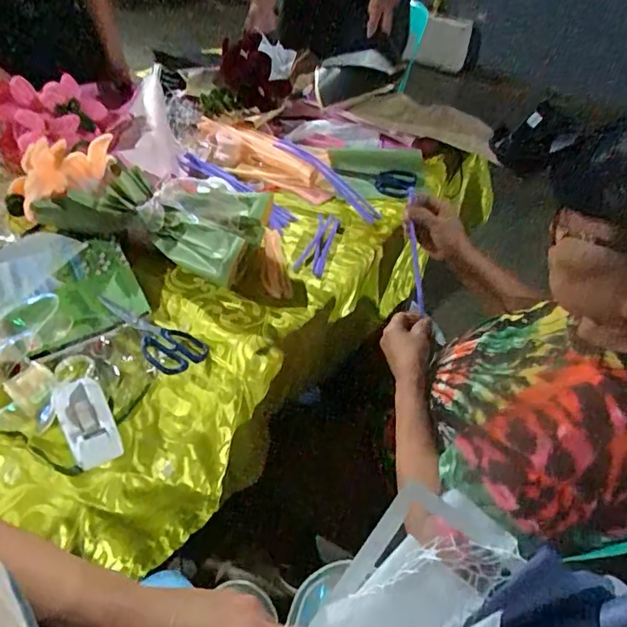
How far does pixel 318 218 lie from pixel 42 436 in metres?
0.554

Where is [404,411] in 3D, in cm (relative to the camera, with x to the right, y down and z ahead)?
(13.5, 14.4, 75.4)

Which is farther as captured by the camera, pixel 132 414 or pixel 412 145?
pixel 412 145

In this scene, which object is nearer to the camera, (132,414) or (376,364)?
(132,414)

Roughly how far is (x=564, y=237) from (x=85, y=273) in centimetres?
62.5

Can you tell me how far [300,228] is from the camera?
89.2cm

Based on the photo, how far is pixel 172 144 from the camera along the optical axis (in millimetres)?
1005

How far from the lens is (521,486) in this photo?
0.569 meters

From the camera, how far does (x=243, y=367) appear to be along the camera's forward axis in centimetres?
67.8

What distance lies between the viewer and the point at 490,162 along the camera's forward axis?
1116 millimetres

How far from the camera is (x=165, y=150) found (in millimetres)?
978

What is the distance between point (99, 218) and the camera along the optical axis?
0.765 meters

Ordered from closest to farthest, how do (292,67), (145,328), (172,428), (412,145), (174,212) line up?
1. (172,428)
2. (145,328)
3. (174,212)
4. (412,145)
5. (292,67)

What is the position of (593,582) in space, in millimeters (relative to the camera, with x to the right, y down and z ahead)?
(137, 131, 249)

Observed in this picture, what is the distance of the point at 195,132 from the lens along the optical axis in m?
1.061

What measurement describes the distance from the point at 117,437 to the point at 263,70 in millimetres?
793

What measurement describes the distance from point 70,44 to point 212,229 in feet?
2.619

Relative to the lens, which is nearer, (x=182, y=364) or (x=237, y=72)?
(x=182, y=364)

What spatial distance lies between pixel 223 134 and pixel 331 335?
45.9 cm

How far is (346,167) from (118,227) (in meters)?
0.461

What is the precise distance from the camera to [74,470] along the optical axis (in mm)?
559

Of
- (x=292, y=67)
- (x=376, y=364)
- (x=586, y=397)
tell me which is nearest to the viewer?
(x=586, y=397)

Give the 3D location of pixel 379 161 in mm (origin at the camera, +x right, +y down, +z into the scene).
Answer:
(132, -303, 1022)
